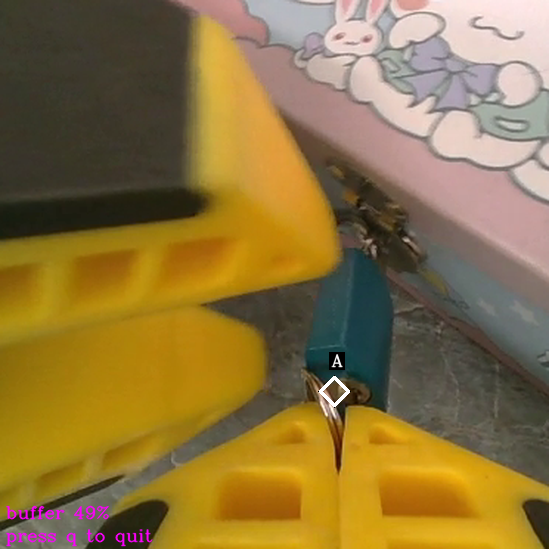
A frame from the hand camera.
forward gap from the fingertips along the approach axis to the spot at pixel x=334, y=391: 0.5 cm.
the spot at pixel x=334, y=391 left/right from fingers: 0.2 cm to the left.
